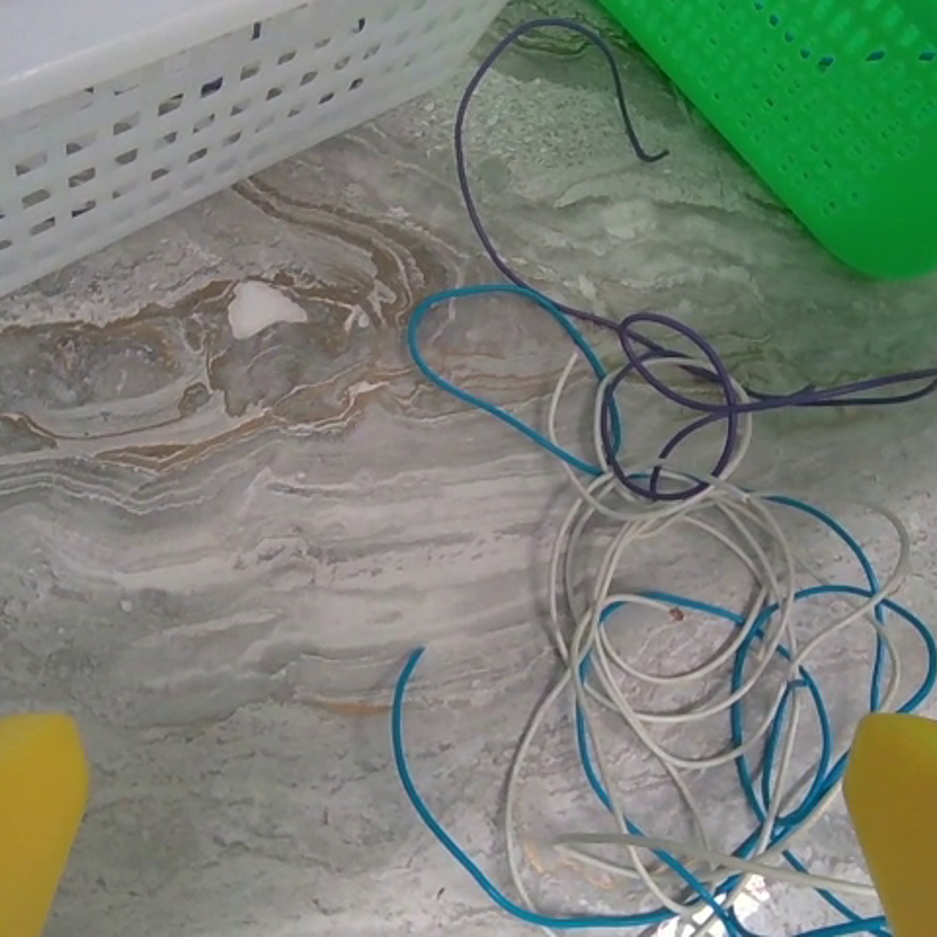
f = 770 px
Prompt: Which vertical edge of the picture, right or left, is furthest from the white basket at (176, 86)?
Response: right

Prompt: With the camera turning rightward, would whatever is at the centre of the current view leave the shot earlier or later than the green basket at (904, 122)?
Response: earlier

Prompt: Which way should the camera turn, right or left, for the white basket at (176, 86) to still be visible after whatever is at the centre of the current view has left the frame?
Response: left

